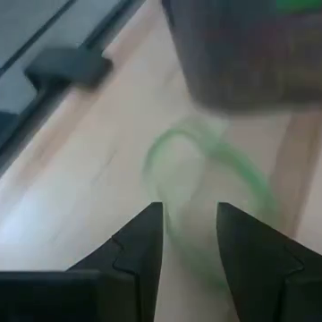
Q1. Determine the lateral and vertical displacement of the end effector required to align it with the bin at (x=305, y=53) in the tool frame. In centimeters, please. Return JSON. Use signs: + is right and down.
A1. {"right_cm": 4.5, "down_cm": -5.6}

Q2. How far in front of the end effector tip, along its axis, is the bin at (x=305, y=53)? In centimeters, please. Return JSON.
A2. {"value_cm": 2.4}

